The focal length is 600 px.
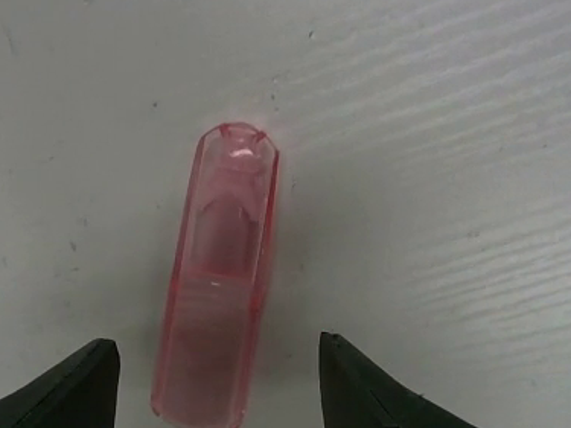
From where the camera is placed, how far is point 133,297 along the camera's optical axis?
16.7 cm

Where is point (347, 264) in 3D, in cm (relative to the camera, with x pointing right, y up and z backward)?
(1.6, -1.3, -16.1)

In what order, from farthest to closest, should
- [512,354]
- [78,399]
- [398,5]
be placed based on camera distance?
1. [512,354]
2. [398,5]
3. [78,399]

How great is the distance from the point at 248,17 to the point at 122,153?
4.6cm

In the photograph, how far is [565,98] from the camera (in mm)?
147

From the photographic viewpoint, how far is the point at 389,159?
6.03 inches

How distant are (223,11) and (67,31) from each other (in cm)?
3.9

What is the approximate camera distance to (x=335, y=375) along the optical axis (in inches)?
4.79

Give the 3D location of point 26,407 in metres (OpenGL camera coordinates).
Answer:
(-0.042, -0.031, -0.092)

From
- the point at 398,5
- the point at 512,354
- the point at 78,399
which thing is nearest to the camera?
the point at 78,399

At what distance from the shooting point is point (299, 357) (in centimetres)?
16.8

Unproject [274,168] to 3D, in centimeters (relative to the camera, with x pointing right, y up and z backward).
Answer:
(-0.3, 1.1, -14.9)

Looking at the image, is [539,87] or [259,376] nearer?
[539,87]

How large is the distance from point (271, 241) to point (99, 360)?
5.6 cm

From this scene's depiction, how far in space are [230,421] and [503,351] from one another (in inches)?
3.03

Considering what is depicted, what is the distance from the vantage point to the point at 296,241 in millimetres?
160

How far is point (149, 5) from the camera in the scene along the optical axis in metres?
0.147

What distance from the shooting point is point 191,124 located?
0.503 feet

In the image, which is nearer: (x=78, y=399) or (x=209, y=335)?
(x=78, y=399)

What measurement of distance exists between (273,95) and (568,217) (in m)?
0.079

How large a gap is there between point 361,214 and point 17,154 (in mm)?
92

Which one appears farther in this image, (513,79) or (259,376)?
(259,376)

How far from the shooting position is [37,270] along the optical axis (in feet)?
0.545
